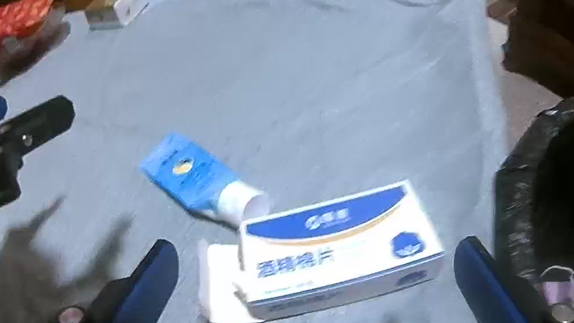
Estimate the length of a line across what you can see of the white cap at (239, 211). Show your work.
Physical size ≈ 2.8 cm
Edges: (233, 225), (252, 187)
Apparent size = √((252 − 233)² + (225 − 187)²) = 42 px
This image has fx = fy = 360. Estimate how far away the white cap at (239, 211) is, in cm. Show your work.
Depth = focal length × physical size / apparent size = 360 × 2.8 / 42 = 24.0 cm
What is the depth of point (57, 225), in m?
0.248
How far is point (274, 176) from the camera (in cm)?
26.6
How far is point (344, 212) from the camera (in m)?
0.195
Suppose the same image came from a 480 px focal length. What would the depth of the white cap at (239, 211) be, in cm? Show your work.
Depth = focal length × physical size / apparent size = 480 × 2.8 / 42 = 32.0 cm
